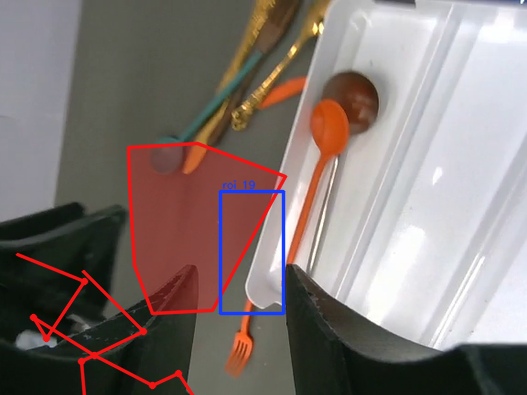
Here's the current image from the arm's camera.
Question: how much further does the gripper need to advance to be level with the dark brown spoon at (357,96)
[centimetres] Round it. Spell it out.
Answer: sixteen centimetres

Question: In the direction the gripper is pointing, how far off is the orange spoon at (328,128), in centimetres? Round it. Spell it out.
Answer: sixteen centimetres

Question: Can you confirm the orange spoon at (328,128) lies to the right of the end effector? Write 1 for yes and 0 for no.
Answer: 1

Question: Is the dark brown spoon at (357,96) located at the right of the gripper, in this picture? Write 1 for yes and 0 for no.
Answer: 1

